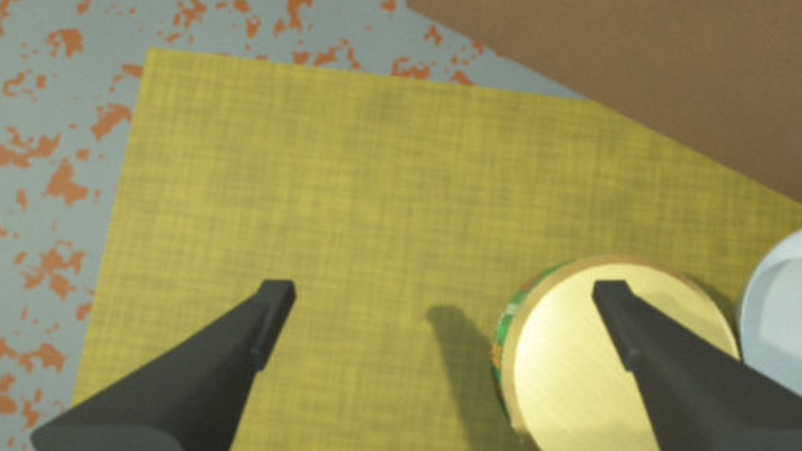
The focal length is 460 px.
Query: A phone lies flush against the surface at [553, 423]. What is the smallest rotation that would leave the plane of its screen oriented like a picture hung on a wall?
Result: 90°
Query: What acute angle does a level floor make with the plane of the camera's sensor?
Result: 9°
